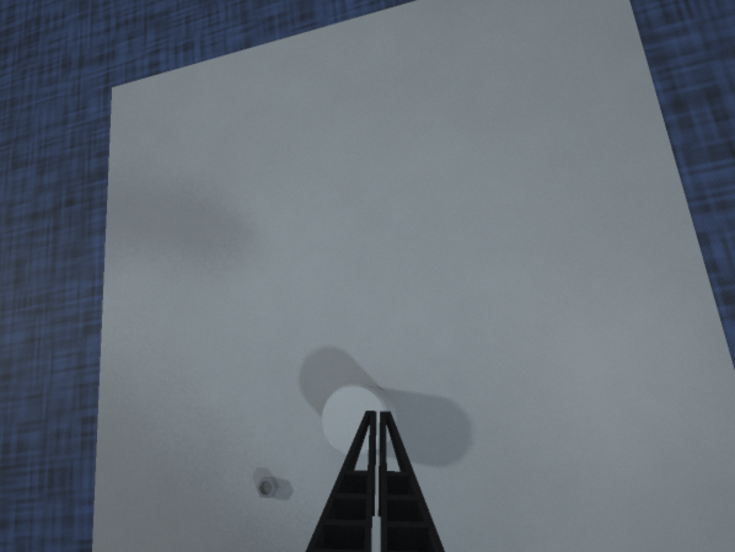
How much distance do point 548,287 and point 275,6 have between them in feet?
0.866

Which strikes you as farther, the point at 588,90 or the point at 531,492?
the point at 588,90

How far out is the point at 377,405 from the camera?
24.8 centimetres

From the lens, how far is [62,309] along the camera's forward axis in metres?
0.342

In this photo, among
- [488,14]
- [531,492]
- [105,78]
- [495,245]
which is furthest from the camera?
[105,78]

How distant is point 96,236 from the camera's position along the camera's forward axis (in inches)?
13.75

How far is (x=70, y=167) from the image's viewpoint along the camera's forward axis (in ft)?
1.215

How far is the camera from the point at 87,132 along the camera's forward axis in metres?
0.374

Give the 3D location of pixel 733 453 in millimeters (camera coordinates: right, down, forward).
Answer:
(161, 78, 225)

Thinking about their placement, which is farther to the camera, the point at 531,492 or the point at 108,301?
the point at 108,301

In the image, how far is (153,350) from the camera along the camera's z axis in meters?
0.315

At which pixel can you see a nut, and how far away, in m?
[263, 492], 0.274 m

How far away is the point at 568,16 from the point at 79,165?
1.106 feet

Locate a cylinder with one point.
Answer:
(350, 413)

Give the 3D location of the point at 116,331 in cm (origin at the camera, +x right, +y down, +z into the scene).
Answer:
(-15.9, 3.5, 32.6)

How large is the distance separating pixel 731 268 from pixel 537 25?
6.69 inches

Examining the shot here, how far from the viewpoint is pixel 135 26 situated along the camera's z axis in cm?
38.7

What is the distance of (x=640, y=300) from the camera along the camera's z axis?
249mm

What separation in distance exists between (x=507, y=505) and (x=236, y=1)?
364 millimetres
